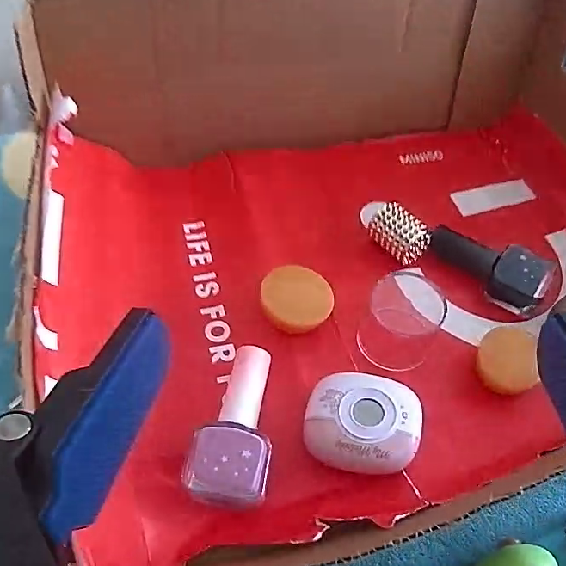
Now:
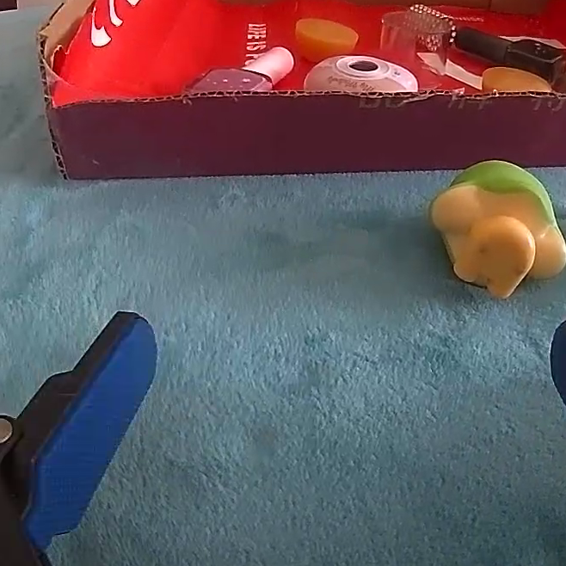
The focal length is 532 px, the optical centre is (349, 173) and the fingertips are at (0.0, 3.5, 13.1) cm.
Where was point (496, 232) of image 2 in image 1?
out of view
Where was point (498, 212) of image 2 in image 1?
out of view
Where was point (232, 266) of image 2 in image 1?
out of view
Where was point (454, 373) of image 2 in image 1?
out of view
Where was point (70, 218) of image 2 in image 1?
out of view
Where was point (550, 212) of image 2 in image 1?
out of view
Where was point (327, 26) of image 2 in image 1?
[296, 287]
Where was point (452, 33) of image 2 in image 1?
[428, 239]
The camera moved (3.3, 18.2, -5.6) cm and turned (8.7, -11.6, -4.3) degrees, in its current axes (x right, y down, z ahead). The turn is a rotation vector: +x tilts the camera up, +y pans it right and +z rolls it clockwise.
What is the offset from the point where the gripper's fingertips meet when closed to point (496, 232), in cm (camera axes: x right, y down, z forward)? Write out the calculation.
In image 1: out of view, so can't triangulate
Depth by eye ≈ 15.1 cm
Right of the camera = (x - centre x) × depth / focal length = (496 - 349) × 15.1 / 532 = 4.2 cm
Down from the camera = (y - centre y) × depth / focal length = (232 - 173) × 15.1 / 532 = 1.7 cm
Offset = (right, down, depth) - fingertips = (4.2, 1.7, 15.1) - (0.0, 3.5, 13.1) = (4.2, -1.8, 2.0) cm
Is that point where the fingertips would close? no
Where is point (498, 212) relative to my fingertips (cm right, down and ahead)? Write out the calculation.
In image 1: out of view, so can't triangulate
Depth by eye ≈ 15.6 cm
Right of the camera = (x - centre x) × depth / focal length = (498 - 349) × 15.6 / 532 = 4.4 cm
Down from the camera = (y - centre y) × depth / focal length = (212 - 173) × 15.6 / 532 = 1.1 cm
Offset = (right, down, depth) - fingertips = (4.4, 1.1, 15.6) - (0.0, 3.5, 13.1) = (4.4, -2.4, 2.5) cm
Is that point where the fingertips would close? no
